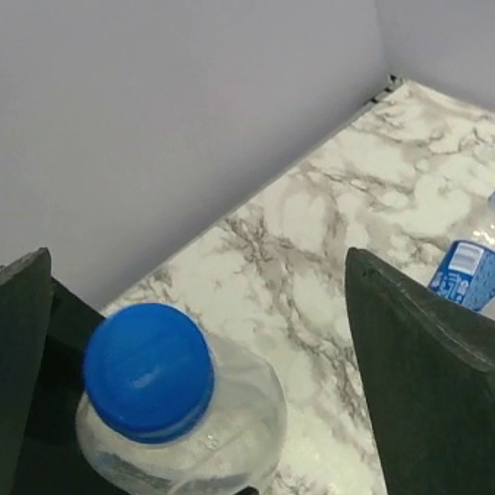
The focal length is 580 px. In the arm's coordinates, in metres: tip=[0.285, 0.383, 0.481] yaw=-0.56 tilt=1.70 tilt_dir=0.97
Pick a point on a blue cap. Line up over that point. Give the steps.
Blue cap: at (147, 358)
Going straight down, the gripper lands at: (262, 385)
Gap right in the picture ≈ -0.013 m
Gap up in the picture ≈ -0.023 m, ignoring height (the point only appears above the landing spot because of the viewpoint)
Picture right, in the arm's axes = (cos(yaw), sin(yaw)) = (cos(-0.56), sin(-0.56)) = (0.847, -0.531)
Picture up, in the arm's axes = (-sin(yaw), cos(yaw)) = (0.531, 0.847)
Move = gap right × picture right + gap up × picture up = -0.013 × (0.847, -0.531) + (-0.023) × (0.531, 0.847) = (-0.023, -0.013) m
Target = tip + move = (0.285, 0.383) + (-0.023, -0.013) = (0.262, 0.370) m
Length of the move = √((-0.023)² + (-0.013)²) = 0.026 m
Lined up already (within 0.02 m)? 0.026 ≥ 0.02, so no
